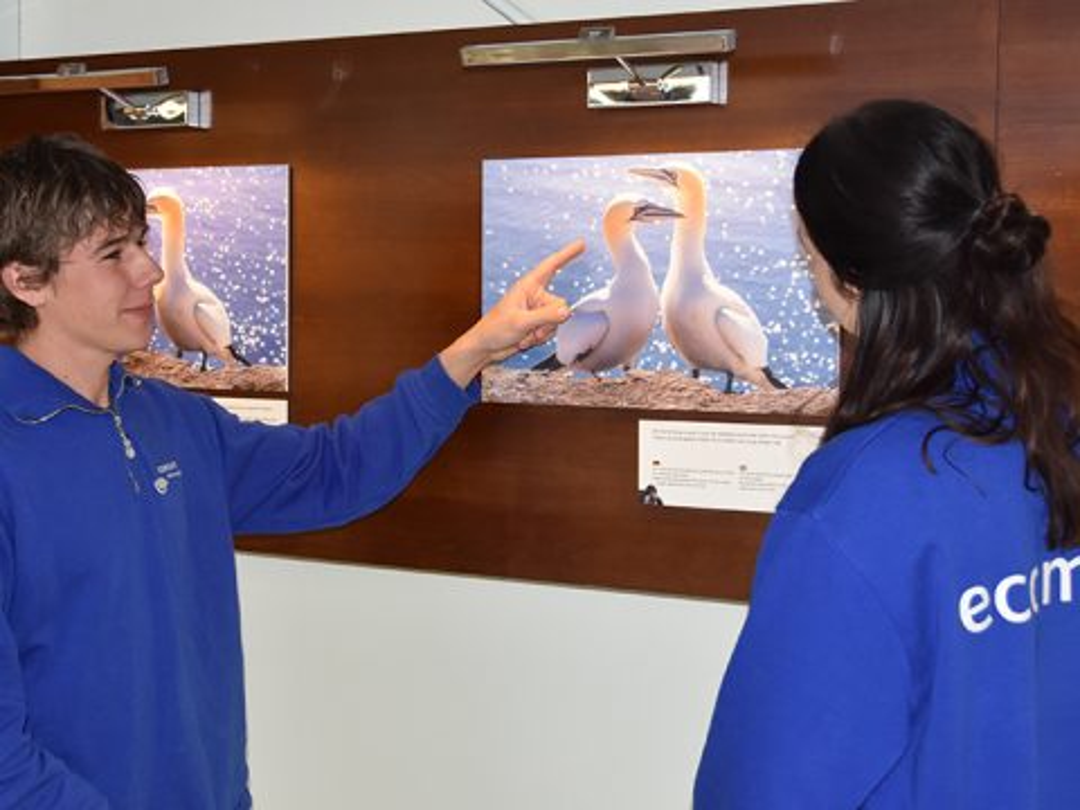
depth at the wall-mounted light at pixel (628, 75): 3.05 m
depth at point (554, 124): 3.13 m
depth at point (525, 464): 3.22 m
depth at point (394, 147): 3.26 m
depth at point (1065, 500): 2.11 m
